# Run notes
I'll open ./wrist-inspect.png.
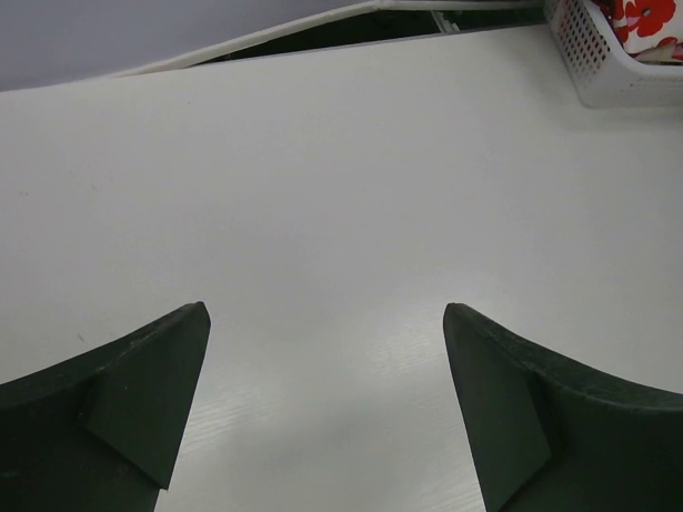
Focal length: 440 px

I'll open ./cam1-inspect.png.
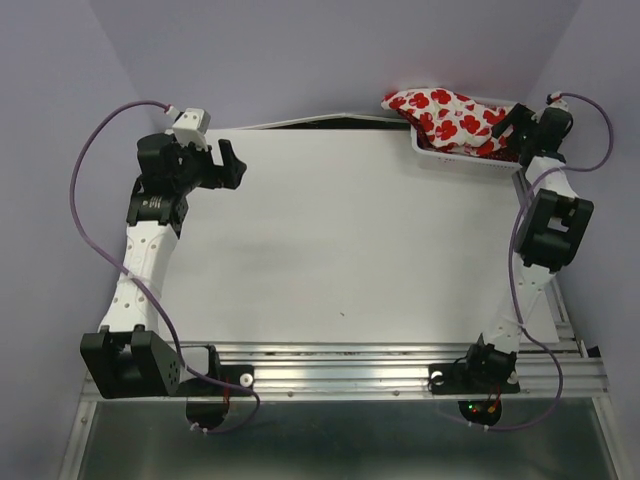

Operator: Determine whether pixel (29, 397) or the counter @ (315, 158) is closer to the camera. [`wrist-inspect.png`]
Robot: Pixel (29, 397).
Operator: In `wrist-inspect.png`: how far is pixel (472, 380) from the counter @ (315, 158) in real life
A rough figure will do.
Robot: Roughly 417 mm.
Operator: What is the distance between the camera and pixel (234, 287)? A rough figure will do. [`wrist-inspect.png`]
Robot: Roughly 433 mm.
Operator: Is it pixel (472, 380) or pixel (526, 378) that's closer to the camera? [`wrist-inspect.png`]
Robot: Pixel (526, 378).
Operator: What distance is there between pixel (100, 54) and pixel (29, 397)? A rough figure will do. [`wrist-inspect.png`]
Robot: Roughly 547 mm.
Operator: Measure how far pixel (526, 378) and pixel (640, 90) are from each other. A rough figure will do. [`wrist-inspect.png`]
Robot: Roughly 642 mm.
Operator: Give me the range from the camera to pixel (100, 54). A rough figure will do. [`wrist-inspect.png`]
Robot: Roughly 499 mm.
